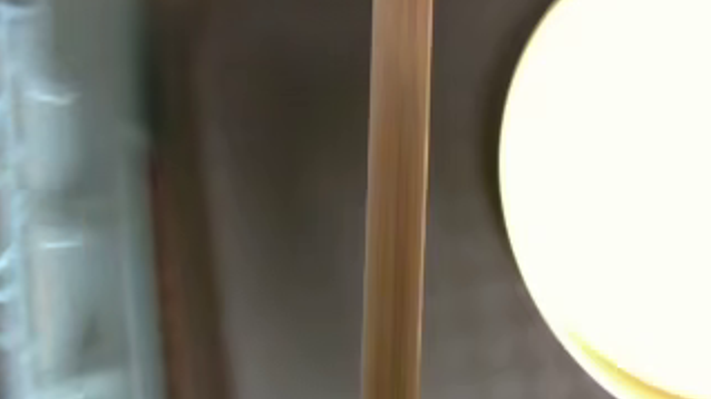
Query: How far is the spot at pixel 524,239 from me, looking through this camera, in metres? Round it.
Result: 0.26 m
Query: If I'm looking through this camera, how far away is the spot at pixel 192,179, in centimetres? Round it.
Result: 26 cm
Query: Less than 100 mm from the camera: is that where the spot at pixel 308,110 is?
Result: no
